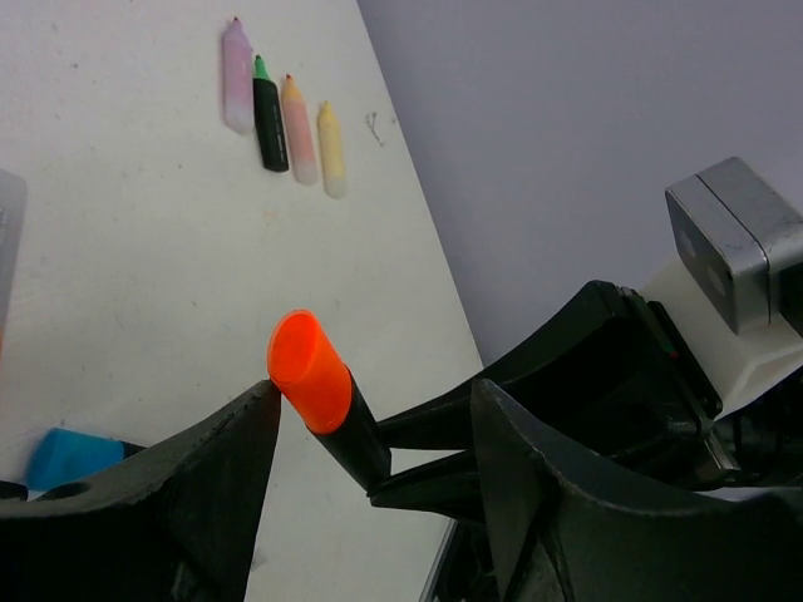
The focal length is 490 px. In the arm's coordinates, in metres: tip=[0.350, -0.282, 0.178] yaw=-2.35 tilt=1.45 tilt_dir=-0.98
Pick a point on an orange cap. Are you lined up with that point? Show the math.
Orange cap: pixel (308, 370)
Where the gripper would land if it went straight down: (343, 393)
Offset right in the image ≈ -0.022 m
Offset up in the image ≈ -0.001 m
Image right, in the arm's axes = (cos(yaw), sin(yaw)) = (cos(-2.35), sin(-2.35)) = (-0.703, -0.711)
Image up, in the arm's axes = (-sin(yaw), cos(yaw)) = (0.711, -0.703)
Move = offset right × image right + offset up × image up = -0.022 × (-0.703, -0.711) + (-0.001) × (0.711, -0.703) = (0.015, 0.016) m
New position = tip + move = (0.350, -0.282) + (0.015, 0.016) = (0.365, -0.266) m
Length of the move = √(0.015² + 0.016²) = 0.022 m
Lined up (within 0.02 m)? 0.022 ≥ 0.02, so no
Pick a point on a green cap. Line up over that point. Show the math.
Green cap: pixel (260, 72)
Where the gripper would land if it went straight down: (343, 393)
Offset right in the image ≈ 0.046 m (measured parallel to the ground, though from here the point appears left of the landing spot)
Offset up in the image ≈ 0.312 m
Image right, in the arm's axes = (cos(yaw), sin(yaw)) = (cos(-2.35), sin(-2.35)) = (-0.703, -0.711)
Image up, in the arm's axes = (-sin(yaw), cos(yaw)) = (0.711, -0.703)
Move = offset right × image right + offset up × image up = 0.046 × (-0.703, -0.711) + 0.312 × (0.711, -0.703) = (0.189, -0.252) m
New position = tip + move = (0.350, -0.282) + (0.189, -0.252) = (0.539, -0.534) m
Length of the move = √(0.189² + (-0.252)²) = 0.315 m
Already lined up (within 0.02 m)? 0.315 ≥ 0.02, so no
